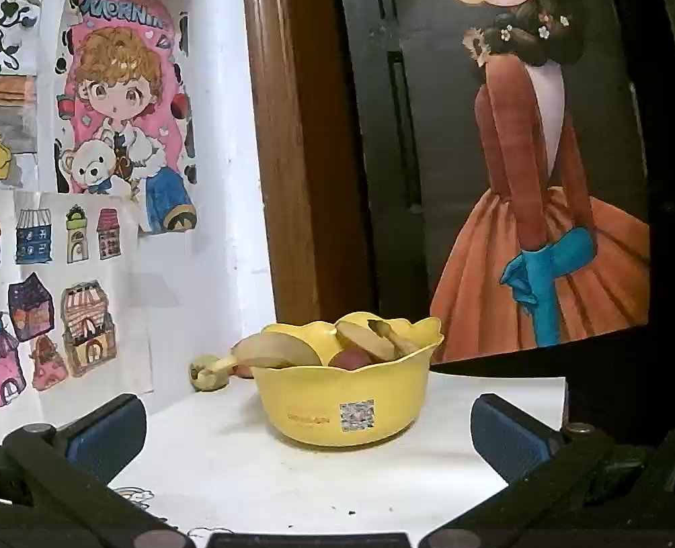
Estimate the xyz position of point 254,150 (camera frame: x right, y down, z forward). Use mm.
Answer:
(-133, -201, 789)

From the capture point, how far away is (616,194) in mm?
1034

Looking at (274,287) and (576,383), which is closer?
(274,287)

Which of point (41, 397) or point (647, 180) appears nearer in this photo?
point (41, 397)

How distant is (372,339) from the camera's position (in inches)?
22.48

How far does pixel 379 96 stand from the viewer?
3.103 feet

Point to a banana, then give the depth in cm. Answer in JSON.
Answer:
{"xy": [269, 352], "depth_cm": 42.9}

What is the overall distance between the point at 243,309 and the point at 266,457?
0.380m

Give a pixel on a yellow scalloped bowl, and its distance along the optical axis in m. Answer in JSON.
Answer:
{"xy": [347, 396], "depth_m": 0.430}

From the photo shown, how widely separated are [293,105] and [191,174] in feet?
0.626

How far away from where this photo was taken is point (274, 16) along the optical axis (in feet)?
2.419

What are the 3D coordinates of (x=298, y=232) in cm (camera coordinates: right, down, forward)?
(-6.0, -6.4, 77.3)

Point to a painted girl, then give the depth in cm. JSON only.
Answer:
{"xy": [525, 117], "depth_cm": 98.7}

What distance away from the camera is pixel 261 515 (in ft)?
1.194

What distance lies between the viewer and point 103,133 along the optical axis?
1.863 ft

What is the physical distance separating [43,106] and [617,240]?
1.142 m

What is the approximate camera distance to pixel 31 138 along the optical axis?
468 mm

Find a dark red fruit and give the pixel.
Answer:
(351, 359)

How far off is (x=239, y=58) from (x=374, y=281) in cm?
48.5

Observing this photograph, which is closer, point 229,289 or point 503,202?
point 229,289

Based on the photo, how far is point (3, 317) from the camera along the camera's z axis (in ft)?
1.404
